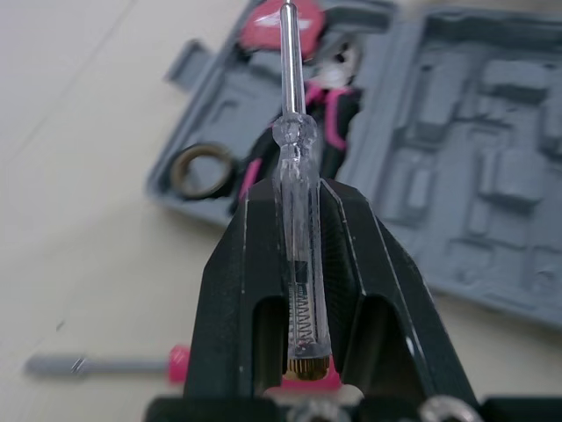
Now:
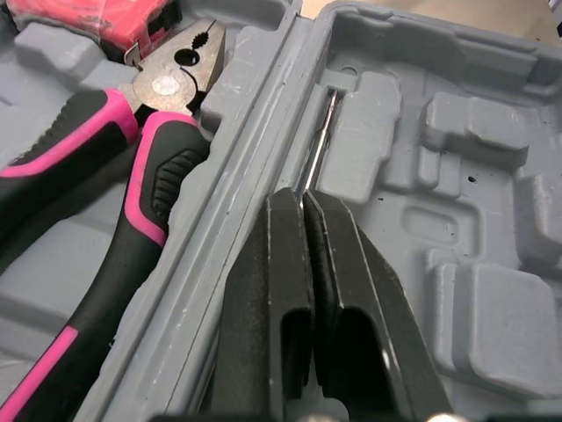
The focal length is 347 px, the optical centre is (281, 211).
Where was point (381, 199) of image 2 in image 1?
[454, 125]
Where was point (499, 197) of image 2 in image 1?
[529, 118]
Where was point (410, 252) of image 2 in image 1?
[471, 151]
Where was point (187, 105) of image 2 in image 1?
[345, 84]
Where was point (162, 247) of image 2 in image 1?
[347, 150]
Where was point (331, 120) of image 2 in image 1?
[425, 85]
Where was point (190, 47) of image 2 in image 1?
[340, 52]
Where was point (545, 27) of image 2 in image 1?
out of view
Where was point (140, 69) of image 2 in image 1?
[317, 68]
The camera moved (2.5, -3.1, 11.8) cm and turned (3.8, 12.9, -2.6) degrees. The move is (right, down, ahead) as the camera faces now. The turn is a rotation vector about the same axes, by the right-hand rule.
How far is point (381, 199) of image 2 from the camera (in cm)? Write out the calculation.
In image 1: (454, 125)
Lens distortion: small
With the camera's turn undone = (454, 125) rotated by (-3.8, -12.9, 2.6) degrees = (366, 160)
Disparity in y = 160 - 199 = -39 px
Pixels from centre = 160 - 211 = -51 px
Depth = (focal length · move down - pixels from centre · move ahead) / disparity = (347 · (-3.1) - (-51) · 11.8) / (-39) = (-1075.7 - (-601.8)) / (-39) = -473.9 / (-39) = 12.2 cm
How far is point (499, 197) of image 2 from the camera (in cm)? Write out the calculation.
In image 1: (529, 118)
Lens distortion: small
With the camera's turn undone = (529, 118) rotated by (-3.8, -12.9, 2.6) degrees = (426, 160)
Disparity in x = 426 - 499 = -73 px
Pixels from centre = 426 - 281 = 145 px
Depth = (focal length · move right - pixels from centre · move ahead) / disparity = (347 · 2.5 - 145 · 11.8) / (-73) = (867.5 - 1711) / (-73) = -843.5 / (-73) = 11.6 cm
